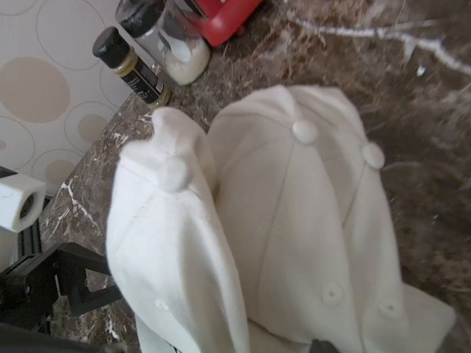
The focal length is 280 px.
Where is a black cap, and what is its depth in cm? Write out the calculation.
Location: (110, 48)
Edge pixels: (101, 60), (120, 36)
Size in pixels = √((120 - 101)² + (60 - 36)²) = 31 px
True size ≈ 3.6 cm
Distance from the camera = focal length · true size / size in pixels = 280 · 3.6 / 31 = 32.5 cm
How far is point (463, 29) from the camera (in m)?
0.212
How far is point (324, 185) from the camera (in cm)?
13.0
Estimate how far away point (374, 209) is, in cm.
13.0
